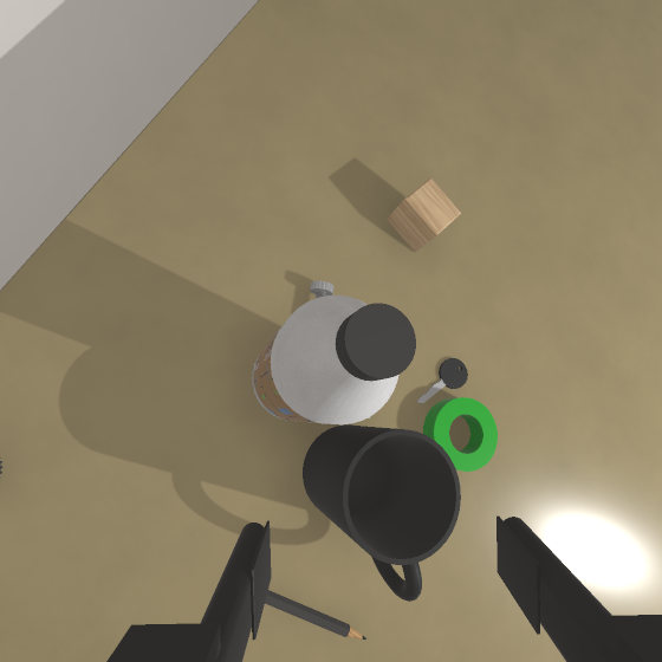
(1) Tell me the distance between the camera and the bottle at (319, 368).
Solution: roughly 189 mm
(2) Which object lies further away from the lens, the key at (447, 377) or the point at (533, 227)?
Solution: the point at (533, 227)
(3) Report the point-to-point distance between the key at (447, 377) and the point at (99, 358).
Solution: roughly 280 mm
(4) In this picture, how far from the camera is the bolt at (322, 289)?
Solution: roughly 342 mm
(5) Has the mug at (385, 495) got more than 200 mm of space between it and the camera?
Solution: yes
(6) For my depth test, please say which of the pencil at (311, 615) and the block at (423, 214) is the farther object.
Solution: the block
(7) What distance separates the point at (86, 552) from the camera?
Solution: roughly 282 mm
